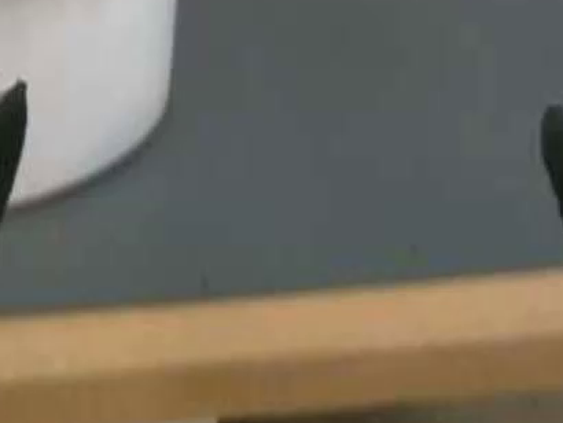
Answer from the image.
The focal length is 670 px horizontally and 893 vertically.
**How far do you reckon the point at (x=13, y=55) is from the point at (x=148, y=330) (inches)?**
Around 4.2 in, point to point.

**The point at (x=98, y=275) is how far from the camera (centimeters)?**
Roughly 29.0 cm.

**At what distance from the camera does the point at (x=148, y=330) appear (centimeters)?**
The point at (x=148, y=330) sits about 27.3 cm away.

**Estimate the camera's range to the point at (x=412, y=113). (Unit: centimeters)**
39.3 cm, roughly.

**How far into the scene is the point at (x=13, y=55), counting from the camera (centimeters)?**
Estimated at 27.9 cm.

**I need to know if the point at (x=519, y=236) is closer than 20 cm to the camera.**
Nope

